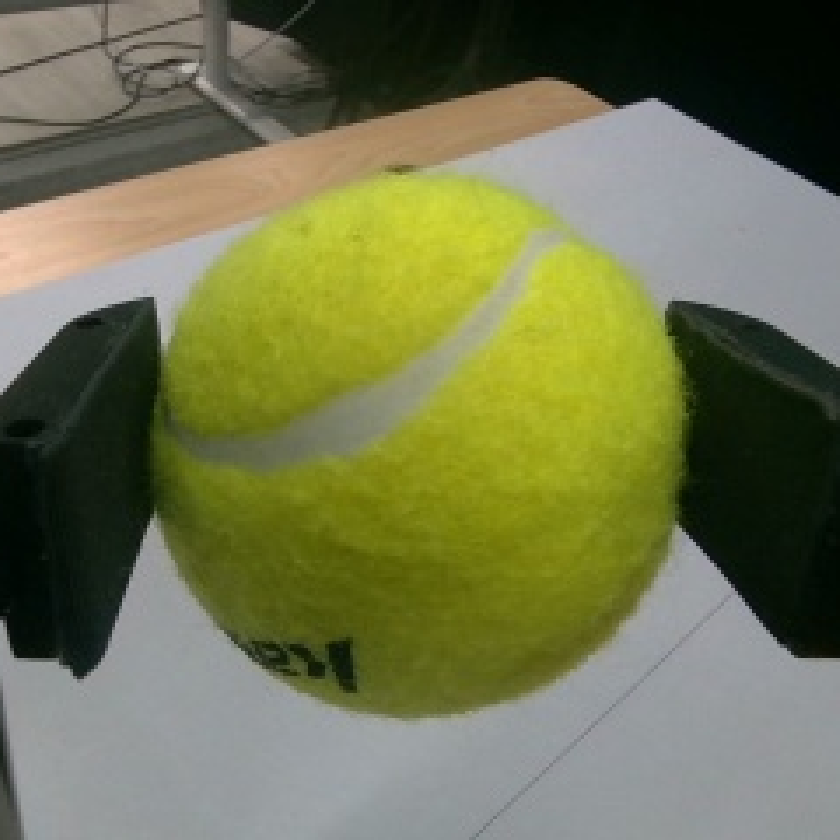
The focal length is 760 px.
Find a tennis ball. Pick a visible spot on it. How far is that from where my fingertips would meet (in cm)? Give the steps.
Where the fingertips would meet: at (393, 387), depth ≈ 10.8 cm
Tennis ball: at (418, 414), depth ≈ 6.4 cm
Ahead = object depth - fingertip depth = 6.4 - 10.8 = -4.4 cm
Right of the fingertips ≈ 0.0 cm
Down from the fingertips ≈ 0.4 cm
Distance = √(ahead² + right² + down²) = √((-4.4)² + 0.0² + 0.4²) = 4.4 cm
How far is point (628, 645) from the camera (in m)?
0.27
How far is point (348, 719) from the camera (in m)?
0.23
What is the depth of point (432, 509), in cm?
6.4
